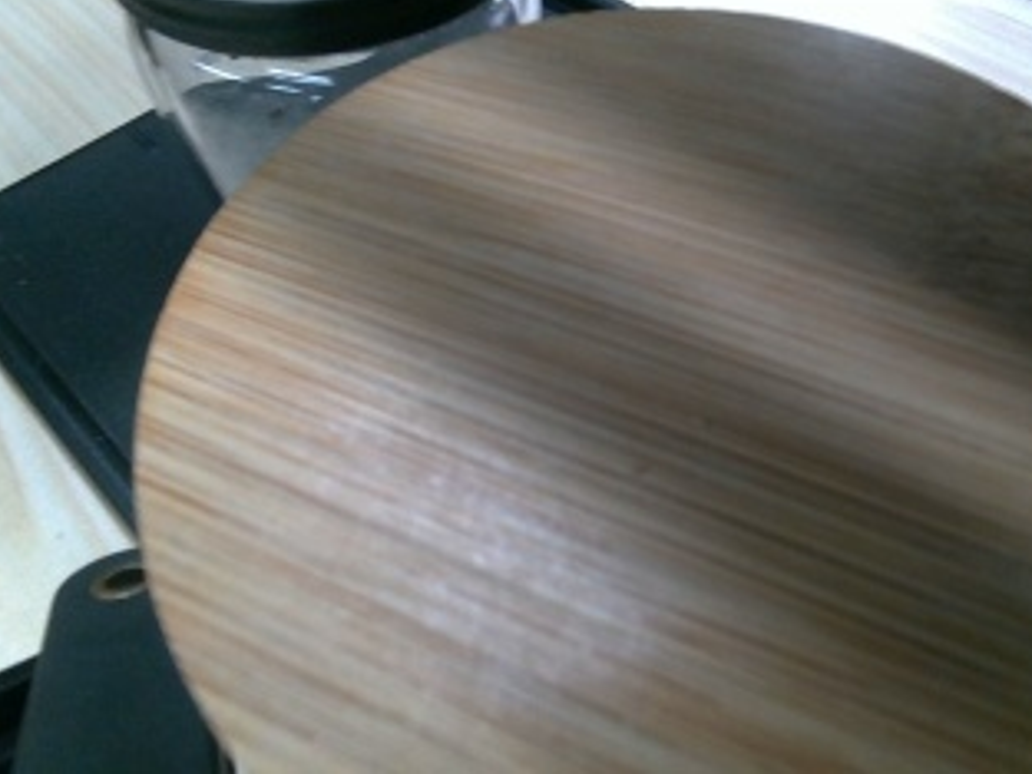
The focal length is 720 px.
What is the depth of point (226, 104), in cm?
9.3
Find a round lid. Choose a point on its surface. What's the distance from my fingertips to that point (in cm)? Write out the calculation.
Where the fingertips would meet: pixel (621, 418), depth ≈ 11.2 cm
Round lid: pixel (269, 18), depth ≈ 8.3 cm
Forward = object depth - fingertip depth = 8.3 - 11.2 = -2.9 cm
Right of the fingertips ≈ -4.3 cm
Down from the fingertips ≈ -4.8 cm
Distance = √(forward² + right² + down²) = √((-2.9)² + (-4.3)² + (-4.8)²) = 7.1 cm
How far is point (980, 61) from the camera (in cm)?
24.4
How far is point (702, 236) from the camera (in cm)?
4.5
